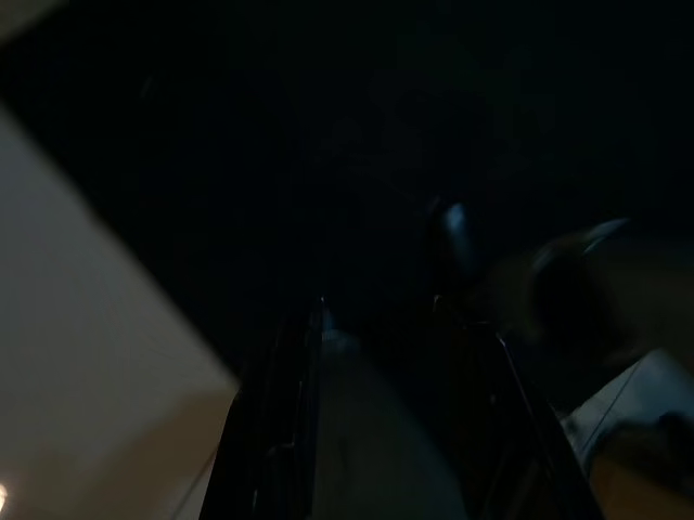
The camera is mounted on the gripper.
The depth of the point at (x=94, y=211) is 538 mm.
The image puts the point at (x=632, y=415) at a depth of 786 mm.
Measured from the camera, the point at (x=626, y=469) is 806 mm away.
In this image, the depth of the point at (x=269, y=456) is roughly 65 mm.
